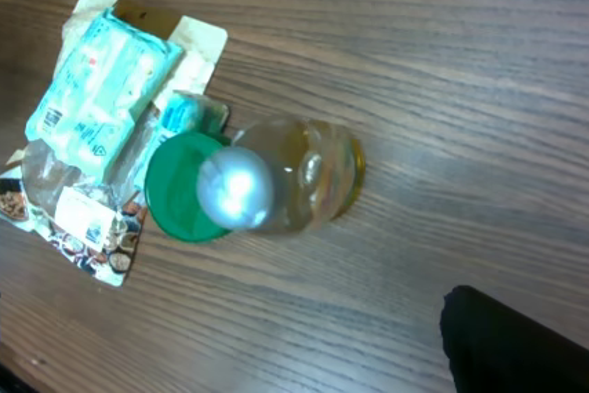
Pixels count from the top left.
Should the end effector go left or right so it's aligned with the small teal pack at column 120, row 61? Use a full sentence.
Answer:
With respect to the fingers, the small teal pack at column 120, row 61 is located on the left.
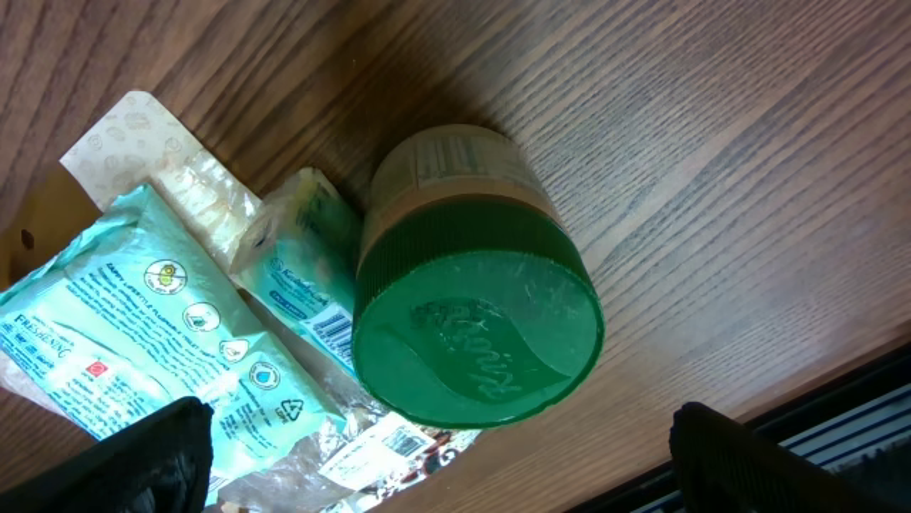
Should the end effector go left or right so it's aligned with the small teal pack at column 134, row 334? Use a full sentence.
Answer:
With respect to the fingers, the small teal pack at column 134, row 334 is located on the left.
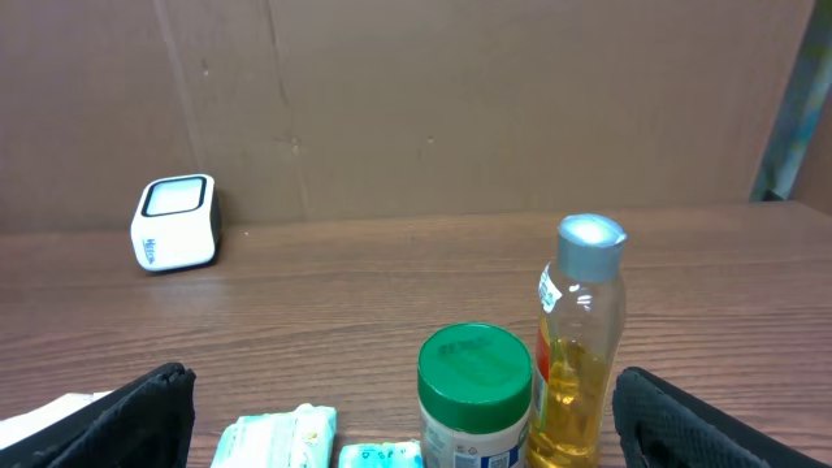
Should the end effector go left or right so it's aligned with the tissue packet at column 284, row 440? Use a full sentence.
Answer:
With respect to the fingers, the tissue packet at column 284, row 440 is located on the left.
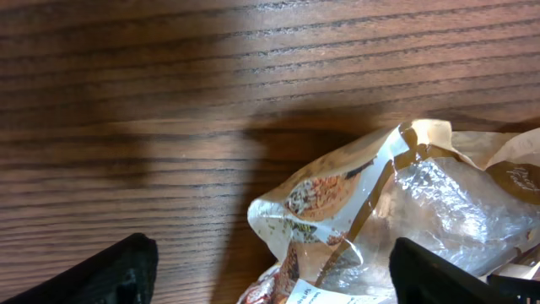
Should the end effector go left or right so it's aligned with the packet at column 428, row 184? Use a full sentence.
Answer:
With respect to the fingers, the packet at column 428, row 184 is located on the right.
